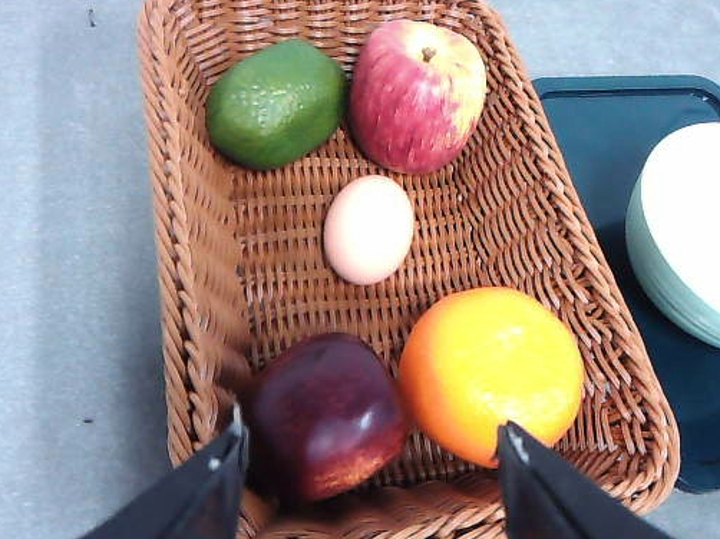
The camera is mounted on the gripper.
**Tell me how far into the scene point (253, 161) sits, measured from the camera.**
33.2 centimeters

**Point (85, 336) is how far from the camera?**
31.0 centimeters

**How far from the camera would you say point (621, 20) is?**
50.0 centimeters

**From this vantage point, how far off is point (697, 132)?**
36.6 centimeters

**How far away from the viewer does point (185, 7) sit?**
34.3 centimeters

**Tell me the distance from the viewpoint to point (45, 321).**
31.0 centimeters

